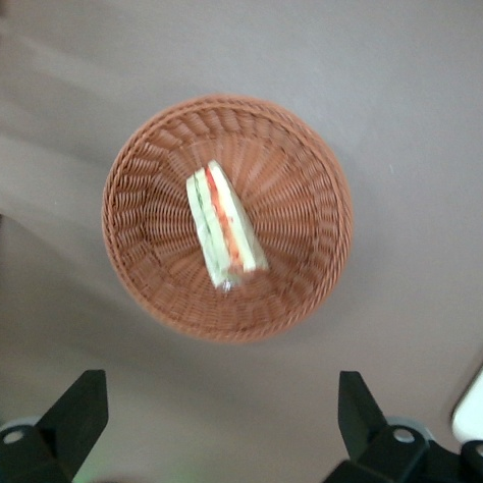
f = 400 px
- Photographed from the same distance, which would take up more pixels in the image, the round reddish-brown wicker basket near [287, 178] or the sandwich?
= the round reddish-brown wicker basket
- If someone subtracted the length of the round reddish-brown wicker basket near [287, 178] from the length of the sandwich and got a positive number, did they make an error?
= yes
